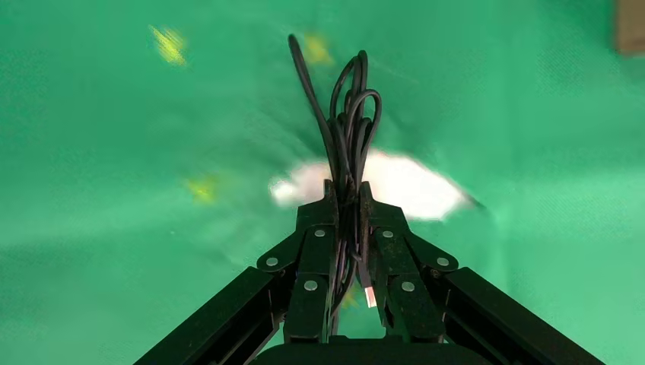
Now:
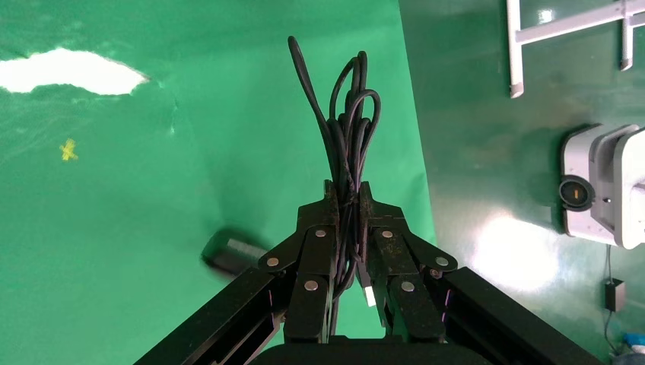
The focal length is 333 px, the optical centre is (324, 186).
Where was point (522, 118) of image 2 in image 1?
out of view
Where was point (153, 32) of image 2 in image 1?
[443, 136]
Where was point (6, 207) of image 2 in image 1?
hidden
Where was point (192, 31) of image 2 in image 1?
[491, 137]
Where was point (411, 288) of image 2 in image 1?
on the gripper
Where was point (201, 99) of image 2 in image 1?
[480, 230]
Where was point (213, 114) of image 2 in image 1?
[489, 252]
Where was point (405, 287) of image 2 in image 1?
on the gripper
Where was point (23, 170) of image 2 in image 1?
hidden
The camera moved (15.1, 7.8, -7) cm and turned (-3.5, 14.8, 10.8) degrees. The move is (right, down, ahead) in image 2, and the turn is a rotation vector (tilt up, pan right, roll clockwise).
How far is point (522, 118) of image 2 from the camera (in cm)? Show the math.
Same point in image 1: out of view, so can't triangulate
Estimated depth ≈ 51.6 cm
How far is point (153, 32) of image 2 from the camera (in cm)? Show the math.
Same point in image 1: (443, 136)
Lens distortion: small
Without the rotation = (443, 136) rotated by (3.5, -14.8, -10.8) degrees = (341, 105)
Shift in x = 341 − 153 = 188 px
Pixels from centre = 341 − 324 = 17 px
Depth = (focal length × move right − pixels from centre × move ahead) / shift = (333 × 15.1 − 17 × (-7)) / 188 = (5028.3 − (-119)) / 188 = 5147.3 / 188 = 27.4 cm
